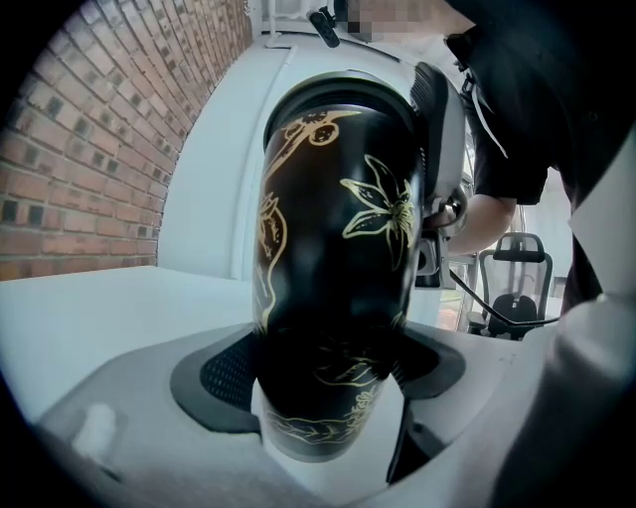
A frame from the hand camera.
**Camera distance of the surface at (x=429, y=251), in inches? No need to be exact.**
4 in

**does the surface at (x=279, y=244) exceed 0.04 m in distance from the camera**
Yep

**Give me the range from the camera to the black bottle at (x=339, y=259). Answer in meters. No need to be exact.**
0.06 m

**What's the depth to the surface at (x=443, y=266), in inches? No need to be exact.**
4 in

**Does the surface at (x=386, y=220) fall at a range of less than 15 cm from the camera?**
Yep

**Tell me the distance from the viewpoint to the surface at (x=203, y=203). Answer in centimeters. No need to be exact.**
49 cm

